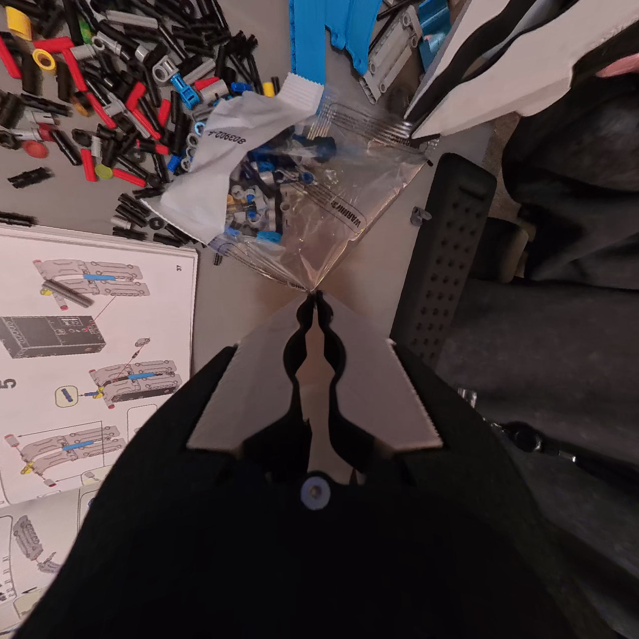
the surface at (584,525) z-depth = 31 cm
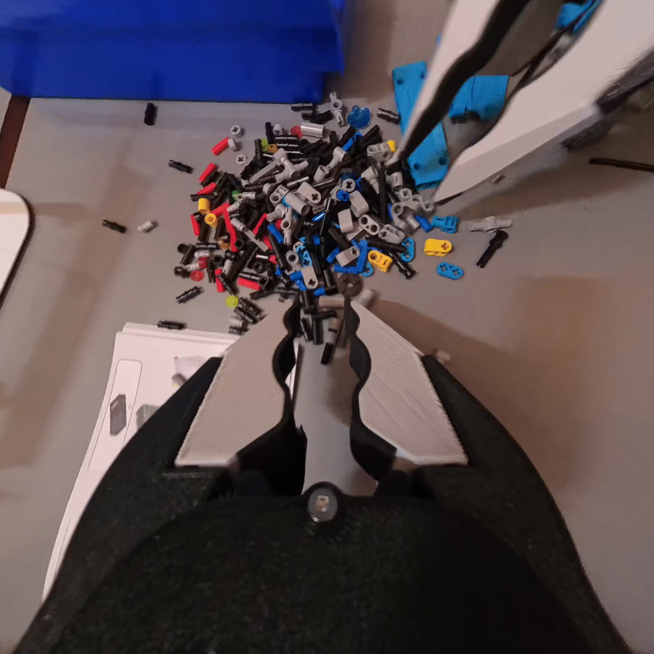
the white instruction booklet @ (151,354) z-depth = 19 cm
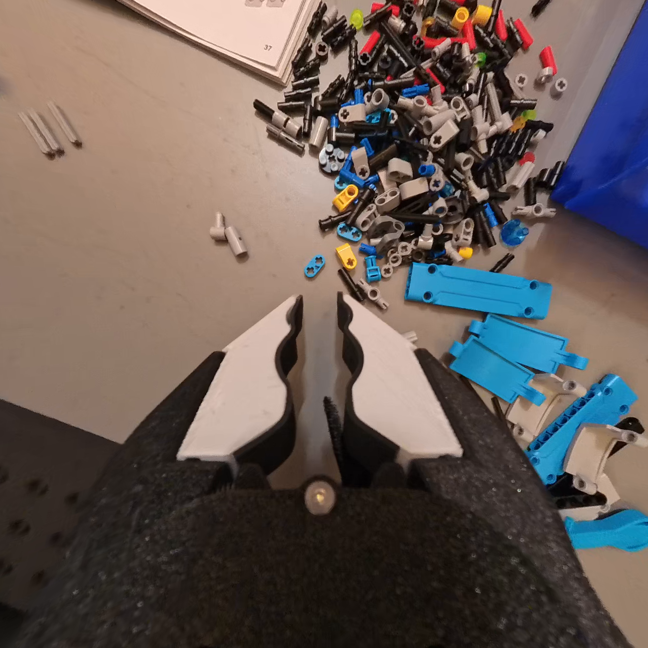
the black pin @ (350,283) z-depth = 17 cm
